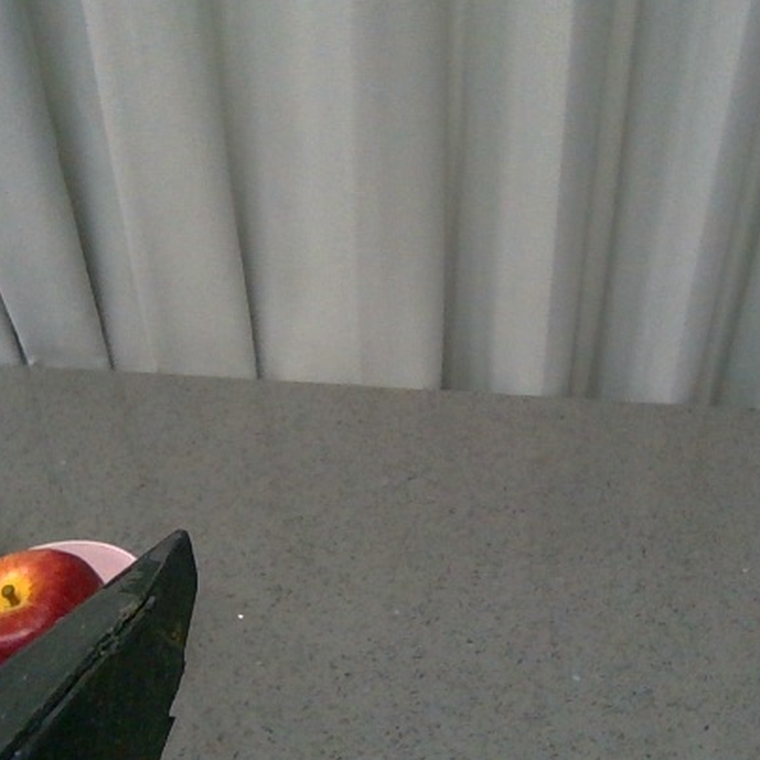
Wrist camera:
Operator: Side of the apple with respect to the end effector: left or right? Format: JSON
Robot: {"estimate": "left"}
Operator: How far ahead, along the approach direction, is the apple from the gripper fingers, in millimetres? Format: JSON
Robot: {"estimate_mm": 186}
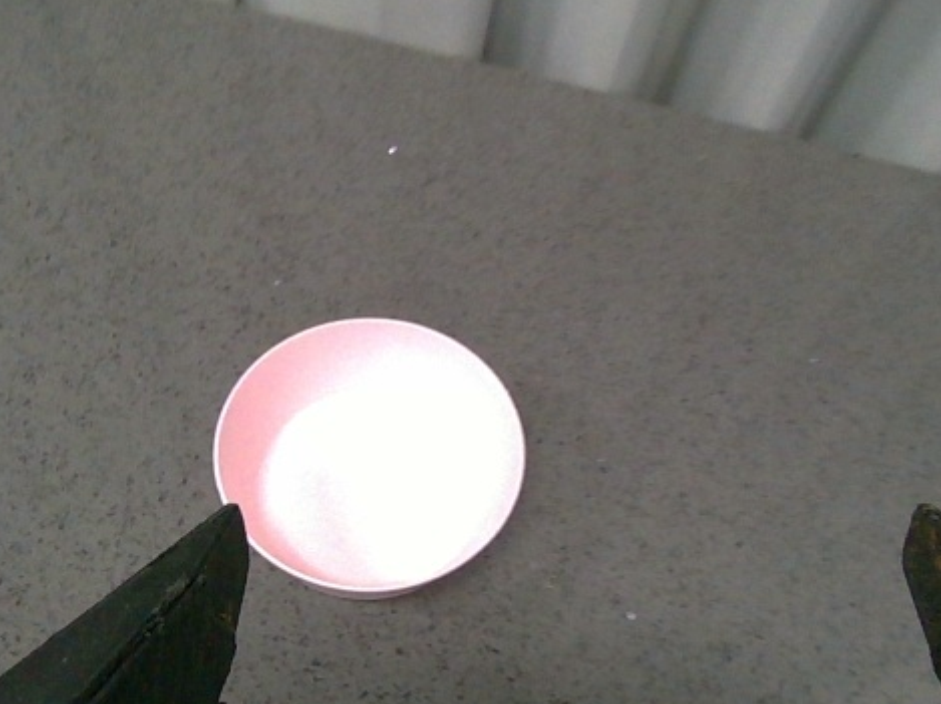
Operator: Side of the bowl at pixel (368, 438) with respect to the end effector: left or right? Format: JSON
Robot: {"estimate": "left"}
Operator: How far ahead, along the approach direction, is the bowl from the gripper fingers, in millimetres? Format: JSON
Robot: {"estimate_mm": 220}
